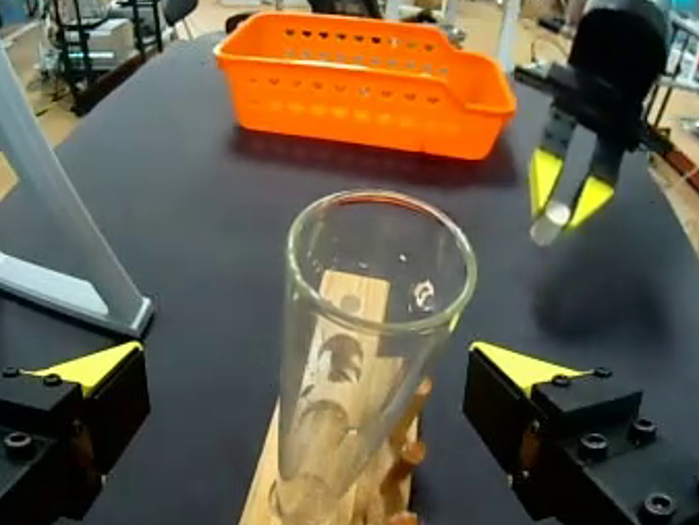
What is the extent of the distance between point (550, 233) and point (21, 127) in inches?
11.94

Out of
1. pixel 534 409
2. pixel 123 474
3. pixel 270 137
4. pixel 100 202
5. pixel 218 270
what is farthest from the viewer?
pixel 270 137

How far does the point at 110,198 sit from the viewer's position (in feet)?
1.14

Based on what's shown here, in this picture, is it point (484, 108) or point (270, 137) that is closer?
point (484, 108)

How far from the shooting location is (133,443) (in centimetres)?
21.5

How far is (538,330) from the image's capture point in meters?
0.29

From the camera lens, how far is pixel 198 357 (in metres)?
0.26

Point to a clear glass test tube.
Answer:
[370, 314]

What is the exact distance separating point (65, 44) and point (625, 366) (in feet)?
7.56

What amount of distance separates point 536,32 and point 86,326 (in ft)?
13.34

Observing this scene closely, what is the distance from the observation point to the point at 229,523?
0.19m

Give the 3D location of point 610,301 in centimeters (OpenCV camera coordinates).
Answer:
(21.1, 4.0, 31.2)

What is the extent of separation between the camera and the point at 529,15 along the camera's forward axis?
3685 mm

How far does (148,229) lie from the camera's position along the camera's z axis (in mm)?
327

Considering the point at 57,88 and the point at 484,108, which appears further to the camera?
the point at 57,88

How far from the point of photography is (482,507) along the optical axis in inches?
8.24

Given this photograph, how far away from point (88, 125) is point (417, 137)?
0.37 m

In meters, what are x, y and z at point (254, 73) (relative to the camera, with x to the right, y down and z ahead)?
(-0.087, -0.173, 0.373)
